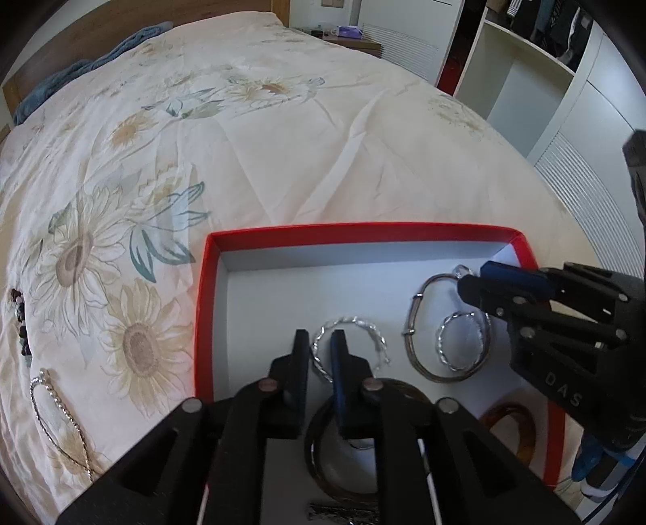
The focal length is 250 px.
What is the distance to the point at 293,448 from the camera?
0.10m

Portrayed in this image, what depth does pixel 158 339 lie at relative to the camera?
0.370ft

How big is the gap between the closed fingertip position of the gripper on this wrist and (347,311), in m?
0.02

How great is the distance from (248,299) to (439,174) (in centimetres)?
18.0

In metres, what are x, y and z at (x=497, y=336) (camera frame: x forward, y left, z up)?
(0.138, -0.125, -0.046)

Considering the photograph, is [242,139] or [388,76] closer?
[242,139]

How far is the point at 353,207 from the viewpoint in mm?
160

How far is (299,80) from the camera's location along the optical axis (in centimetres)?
27.6

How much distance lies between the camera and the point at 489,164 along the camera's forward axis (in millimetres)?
202

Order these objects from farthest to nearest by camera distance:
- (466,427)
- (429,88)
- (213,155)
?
(429,88) > (213,155) > (466,427)

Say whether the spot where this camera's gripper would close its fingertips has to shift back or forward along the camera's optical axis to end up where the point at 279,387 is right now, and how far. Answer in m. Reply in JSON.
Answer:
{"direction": "back", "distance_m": 0.054}

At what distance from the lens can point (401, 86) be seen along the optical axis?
294mm

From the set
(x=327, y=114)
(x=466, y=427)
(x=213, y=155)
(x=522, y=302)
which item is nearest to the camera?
(x=466, y=427)

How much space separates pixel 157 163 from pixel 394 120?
0.776ft

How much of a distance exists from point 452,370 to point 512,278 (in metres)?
0.07

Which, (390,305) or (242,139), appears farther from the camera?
(242,139)

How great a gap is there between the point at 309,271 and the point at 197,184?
108mm

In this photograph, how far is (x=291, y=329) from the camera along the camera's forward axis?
0.415ft

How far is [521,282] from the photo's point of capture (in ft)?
0.37

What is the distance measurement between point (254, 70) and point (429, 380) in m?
0.48

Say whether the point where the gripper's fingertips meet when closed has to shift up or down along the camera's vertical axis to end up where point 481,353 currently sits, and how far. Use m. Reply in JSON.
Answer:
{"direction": "down", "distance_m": 0.019}

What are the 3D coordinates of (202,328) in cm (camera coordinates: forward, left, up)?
(9.2, 4.9, -2.3)

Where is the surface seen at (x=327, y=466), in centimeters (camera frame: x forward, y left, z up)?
(9.6, -0.4, -9.7)

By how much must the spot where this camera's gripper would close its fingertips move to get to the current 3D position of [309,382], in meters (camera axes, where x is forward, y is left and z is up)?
(-0.014, 0.005, -0.021)

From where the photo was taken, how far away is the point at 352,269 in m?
0.14

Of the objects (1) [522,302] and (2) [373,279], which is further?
(2) [373,279]

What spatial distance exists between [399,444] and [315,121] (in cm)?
24.4
